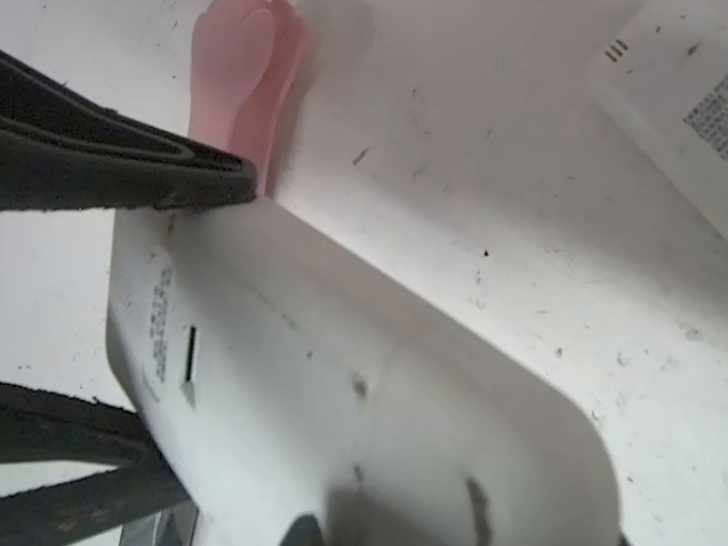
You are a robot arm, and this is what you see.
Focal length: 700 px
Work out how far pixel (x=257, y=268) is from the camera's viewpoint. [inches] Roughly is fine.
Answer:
Around 5 inches.
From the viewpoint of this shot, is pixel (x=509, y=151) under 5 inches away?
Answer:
No.
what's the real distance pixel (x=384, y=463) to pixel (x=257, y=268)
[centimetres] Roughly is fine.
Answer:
About 4 centimetres.
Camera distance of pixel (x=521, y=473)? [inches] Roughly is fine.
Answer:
I'd estimate 3 inches.
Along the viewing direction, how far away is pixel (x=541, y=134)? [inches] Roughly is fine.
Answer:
Approximately 9 inches.
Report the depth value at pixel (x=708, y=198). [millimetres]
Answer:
Approximately 180 millimetres.
